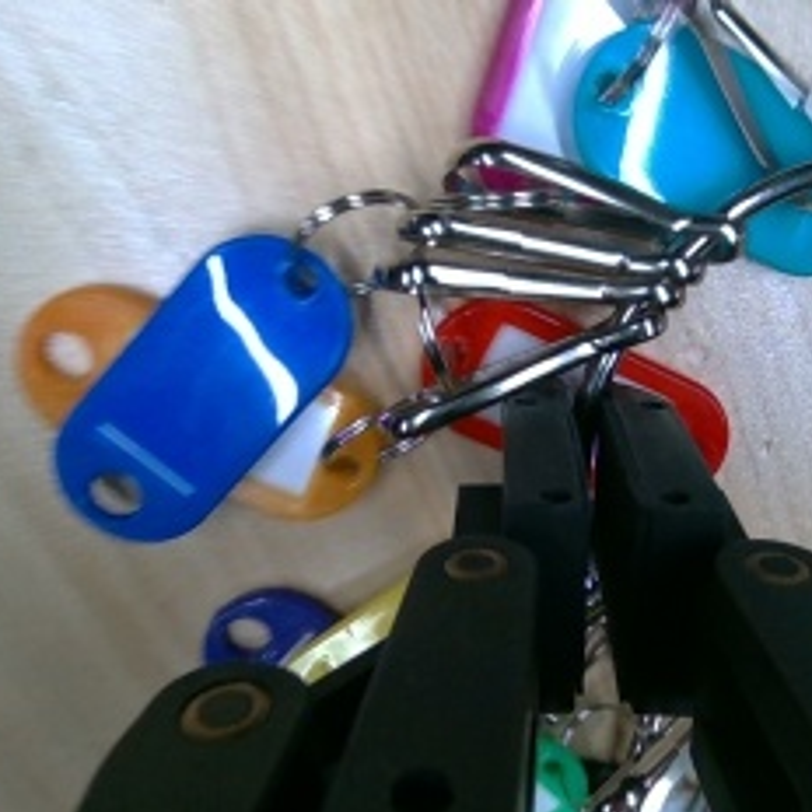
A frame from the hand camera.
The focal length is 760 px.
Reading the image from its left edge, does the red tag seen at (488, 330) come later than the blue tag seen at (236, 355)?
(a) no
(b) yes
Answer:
b
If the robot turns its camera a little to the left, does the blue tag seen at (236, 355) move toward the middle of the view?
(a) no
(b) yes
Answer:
b
